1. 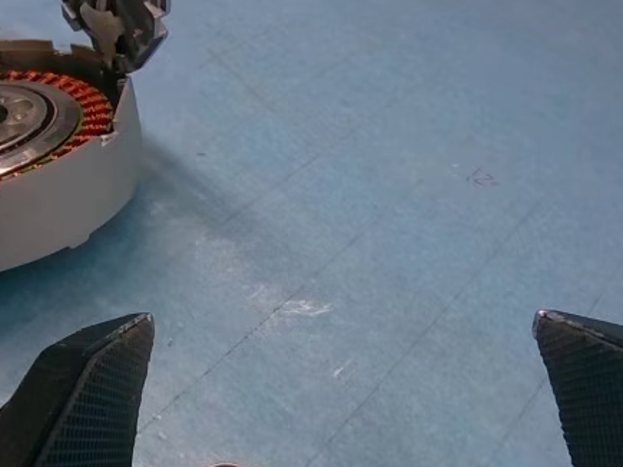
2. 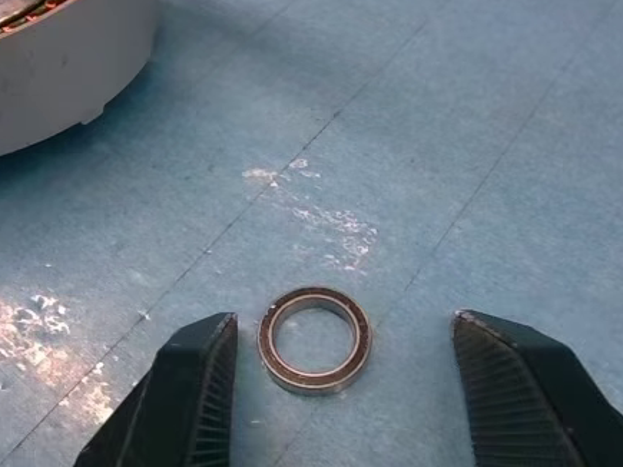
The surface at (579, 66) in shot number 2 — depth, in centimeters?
15.5
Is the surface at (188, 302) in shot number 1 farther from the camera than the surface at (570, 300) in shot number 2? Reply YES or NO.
YES
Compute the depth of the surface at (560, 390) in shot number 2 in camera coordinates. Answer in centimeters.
7.5
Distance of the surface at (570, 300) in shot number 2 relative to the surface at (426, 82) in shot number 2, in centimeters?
6.8
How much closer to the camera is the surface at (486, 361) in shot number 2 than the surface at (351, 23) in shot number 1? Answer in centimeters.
21.1
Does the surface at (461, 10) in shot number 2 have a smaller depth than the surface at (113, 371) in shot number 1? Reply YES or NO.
NO
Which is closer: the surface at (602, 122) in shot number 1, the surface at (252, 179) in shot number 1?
surface at (252, 179) in shot number 1
